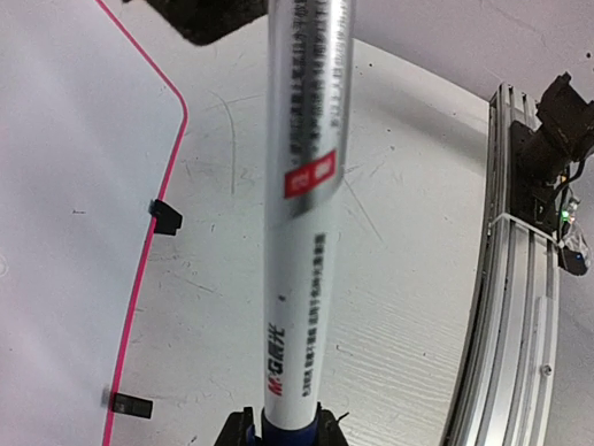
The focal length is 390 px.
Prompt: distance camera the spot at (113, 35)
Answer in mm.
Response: 293

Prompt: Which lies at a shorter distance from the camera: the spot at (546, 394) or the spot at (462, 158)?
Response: spot at (546, 394)

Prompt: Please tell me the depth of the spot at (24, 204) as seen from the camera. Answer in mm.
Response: 200

